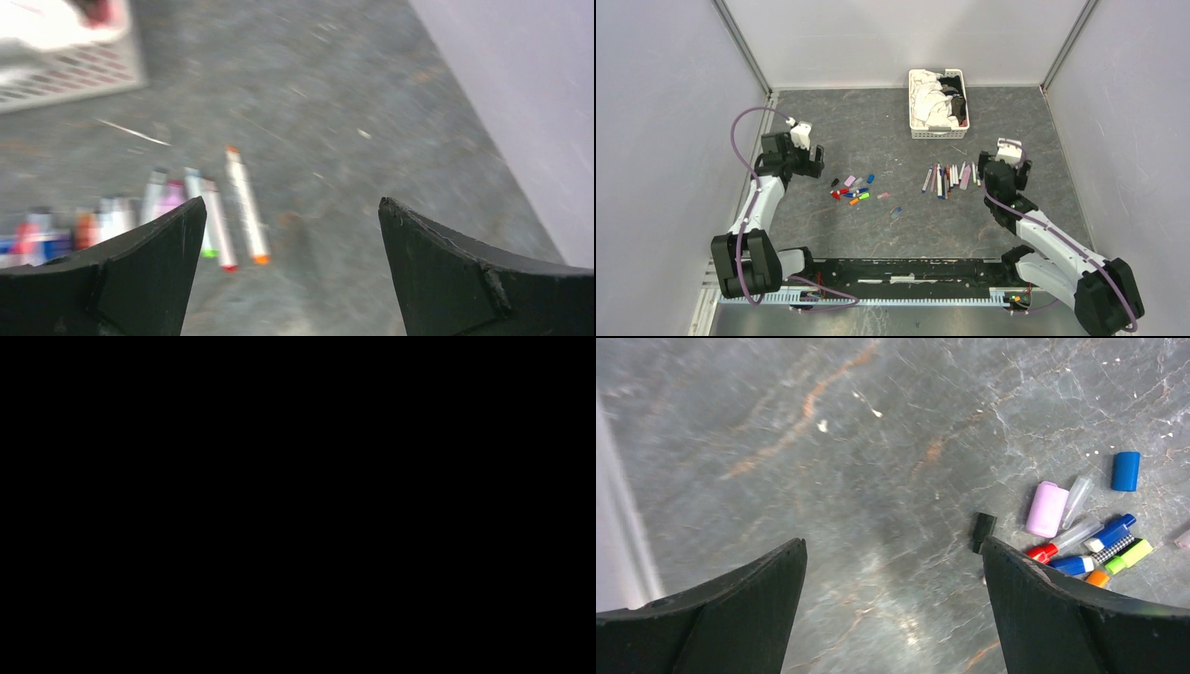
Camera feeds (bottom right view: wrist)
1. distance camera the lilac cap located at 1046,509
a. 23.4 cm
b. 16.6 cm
a
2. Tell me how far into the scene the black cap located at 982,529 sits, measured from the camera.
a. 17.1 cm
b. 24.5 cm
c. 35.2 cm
b
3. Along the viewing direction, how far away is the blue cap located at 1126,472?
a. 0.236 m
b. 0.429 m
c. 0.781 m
a
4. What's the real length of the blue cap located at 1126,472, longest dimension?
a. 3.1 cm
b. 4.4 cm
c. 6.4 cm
a
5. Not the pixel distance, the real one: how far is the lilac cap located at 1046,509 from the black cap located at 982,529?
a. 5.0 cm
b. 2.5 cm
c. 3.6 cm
a
